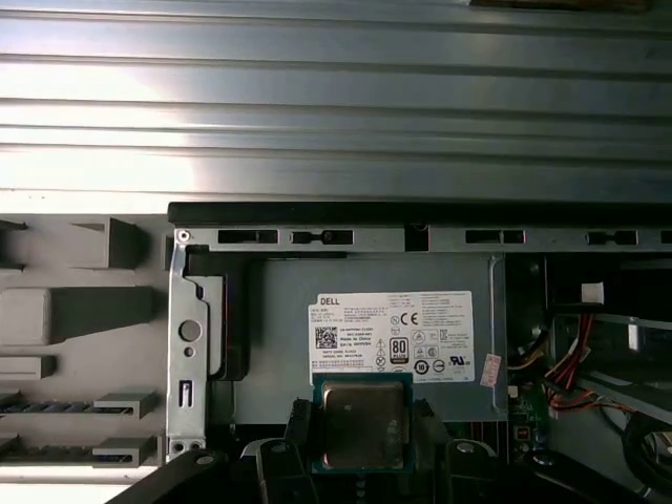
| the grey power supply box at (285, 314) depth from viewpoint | 19.4 cm |
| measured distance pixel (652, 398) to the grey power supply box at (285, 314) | 23.3 cm |
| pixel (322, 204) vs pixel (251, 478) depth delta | 8.5 cm |
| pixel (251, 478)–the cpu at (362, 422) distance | 6.0 cm |
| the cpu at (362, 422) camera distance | 15.2 cm |
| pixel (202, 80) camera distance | 36.4 cm |
